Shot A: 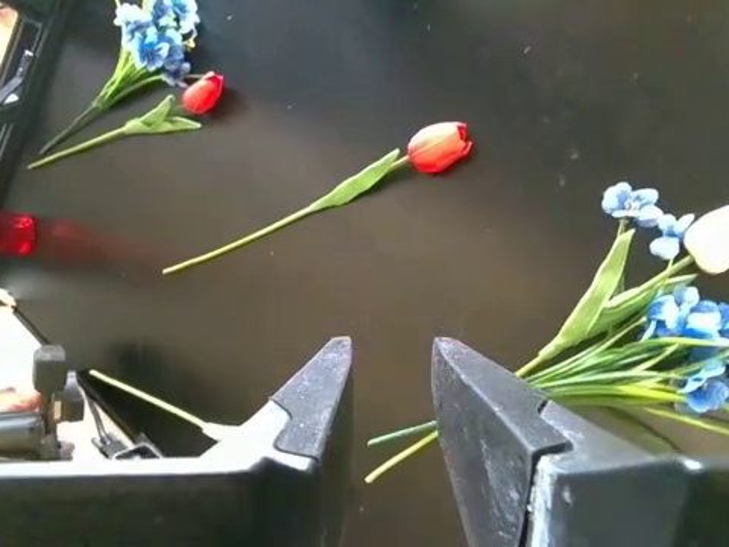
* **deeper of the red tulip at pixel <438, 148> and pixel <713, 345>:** red tulip at pixel <438, 148>
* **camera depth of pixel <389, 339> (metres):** 0.417
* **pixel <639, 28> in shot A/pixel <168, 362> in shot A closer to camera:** pixel <639, 28> in shot A
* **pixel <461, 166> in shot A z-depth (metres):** 0.399
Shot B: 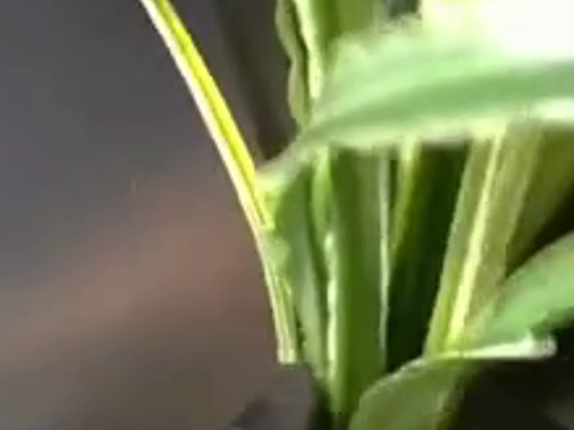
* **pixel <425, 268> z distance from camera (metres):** 0.089
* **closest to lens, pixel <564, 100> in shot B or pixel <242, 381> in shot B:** pixel <564, 100> in shot B
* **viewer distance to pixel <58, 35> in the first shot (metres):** 0.620
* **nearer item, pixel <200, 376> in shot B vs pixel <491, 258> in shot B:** pixel <491, 258> in shot B
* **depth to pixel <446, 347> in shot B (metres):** 0.088
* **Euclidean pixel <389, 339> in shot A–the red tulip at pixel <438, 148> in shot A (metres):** 0.160
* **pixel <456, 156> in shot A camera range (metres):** 0.390
